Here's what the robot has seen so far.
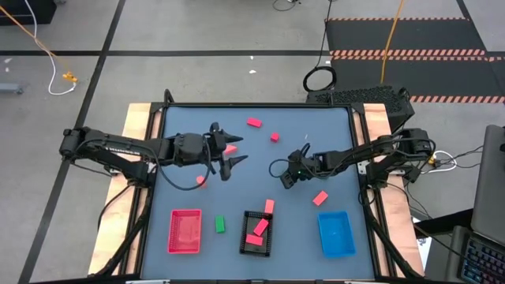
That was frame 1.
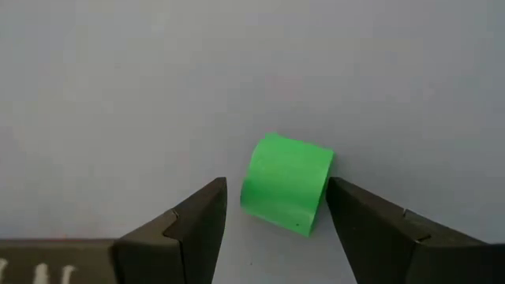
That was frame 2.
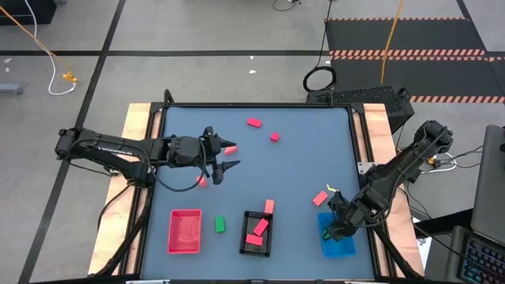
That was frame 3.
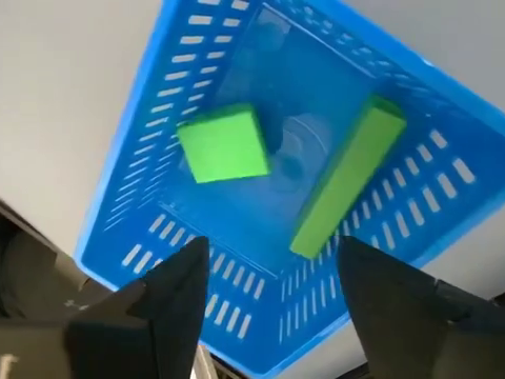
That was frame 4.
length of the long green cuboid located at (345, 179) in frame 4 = 7.8 cm
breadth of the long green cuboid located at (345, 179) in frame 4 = 1.6 cm
